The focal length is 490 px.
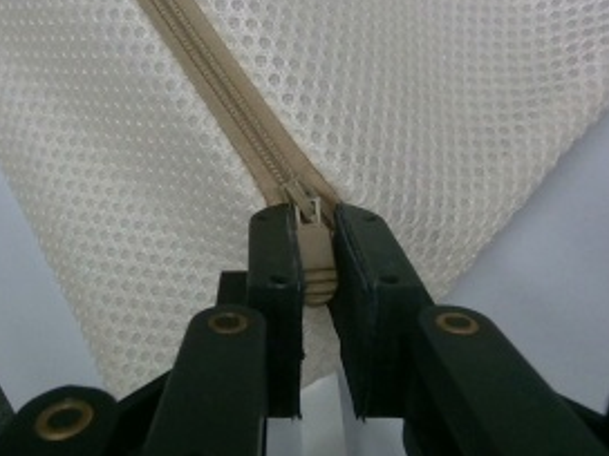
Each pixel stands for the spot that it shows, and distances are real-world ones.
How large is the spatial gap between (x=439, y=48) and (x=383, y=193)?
0.153 ft

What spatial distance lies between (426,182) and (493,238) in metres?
0.023

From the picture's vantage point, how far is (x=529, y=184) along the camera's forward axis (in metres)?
0.115

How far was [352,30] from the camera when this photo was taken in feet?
0.391

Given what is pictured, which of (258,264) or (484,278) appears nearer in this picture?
(258,264)

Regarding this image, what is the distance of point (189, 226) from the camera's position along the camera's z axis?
0.110 m

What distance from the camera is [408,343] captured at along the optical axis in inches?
2.95

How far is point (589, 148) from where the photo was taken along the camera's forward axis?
0.136 metres

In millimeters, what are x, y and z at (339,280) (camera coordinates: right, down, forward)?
(6, 10, 89)

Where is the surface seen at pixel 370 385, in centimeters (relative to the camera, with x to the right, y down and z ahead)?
(1.0, 2.4, 7.6)

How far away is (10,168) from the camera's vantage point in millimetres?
126

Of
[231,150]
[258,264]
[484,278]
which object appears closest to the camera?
[258,264]

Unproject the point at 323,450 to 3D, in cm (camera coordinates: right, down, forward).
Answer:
(0.4, 4.8, 10.5)

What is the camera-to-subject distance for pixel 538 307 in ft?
0.421

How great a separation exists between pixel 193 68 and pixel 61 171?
0.044 meters

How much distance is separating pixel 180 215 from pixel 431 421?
2.72 inches

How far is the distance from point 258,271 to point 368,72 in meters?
0.063

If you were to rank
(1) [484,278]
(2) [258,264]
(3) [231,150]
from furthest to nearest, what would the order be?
(1) [484,278], (3) [231,150], (2) [258,264]

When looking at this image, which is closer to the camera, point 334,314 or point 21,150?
point 334,314

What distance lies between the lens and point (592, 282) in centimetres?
13.0

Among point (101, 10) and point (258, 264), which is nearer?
point (258, 264)

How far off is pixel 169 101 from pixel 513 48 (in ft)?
0.286

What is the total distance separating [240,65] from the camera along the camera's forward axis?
4.19 inches
